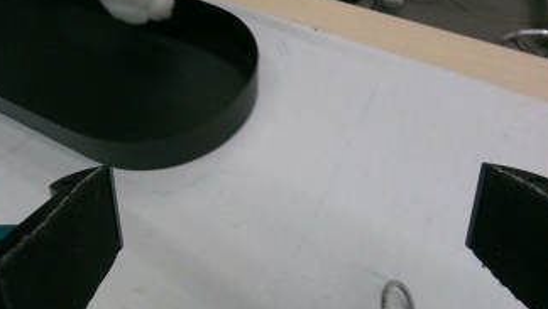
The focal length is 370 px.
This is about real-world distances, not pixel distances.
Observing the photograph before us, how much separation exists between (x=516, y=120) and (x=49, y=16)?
40.6 cm

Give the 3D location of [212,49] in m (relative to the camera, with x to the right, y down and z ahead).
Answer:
(-0.052, -0.089, 0.310)

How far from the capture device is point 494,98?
0.286 m

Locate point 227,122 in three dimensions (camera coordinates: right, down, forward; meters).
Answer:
(-0.031, -0.021, 0.241)

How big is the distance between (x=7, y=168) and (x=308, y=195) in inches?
7.92

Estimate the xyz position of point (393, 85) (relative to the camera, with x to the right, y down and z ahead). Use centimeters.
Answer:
(9.2, -5.4, 29.2)

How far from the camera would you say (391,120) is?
0.886ft

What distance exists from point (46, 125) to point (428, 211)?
0.813ft

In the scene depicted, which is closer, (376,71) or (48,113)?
(48,113)

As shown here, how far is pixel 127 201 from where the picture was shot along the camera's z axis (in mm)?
223

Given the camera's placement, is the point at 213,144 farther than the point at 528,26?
No

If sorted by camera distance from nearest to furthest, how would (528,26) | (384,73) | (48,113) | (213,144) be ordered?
1. (213,144)
2. (48,113)
3. (384,73)
4. (528,26)

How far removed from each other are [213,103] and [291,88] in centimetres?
6.1

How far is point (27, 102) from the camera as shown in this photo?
10.67 inches

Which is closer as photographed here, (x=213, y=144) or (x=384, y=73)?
(x=213, y=144)

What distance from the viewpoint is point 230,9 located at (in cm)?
35.4

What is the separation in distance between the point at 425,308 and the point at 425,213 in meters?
0.057

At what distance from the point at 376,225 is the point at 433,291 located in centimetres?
4.5

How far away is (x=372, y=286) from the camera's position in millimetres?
197

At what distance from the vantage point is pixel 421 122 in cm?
26.9

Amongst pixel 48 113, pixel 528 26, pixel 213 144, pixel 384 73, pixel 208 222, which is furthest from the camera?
pixel 528 26

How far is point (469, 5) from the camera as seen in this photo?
151.4 cm

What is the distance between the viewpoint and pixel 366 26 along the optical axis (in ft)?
1.217
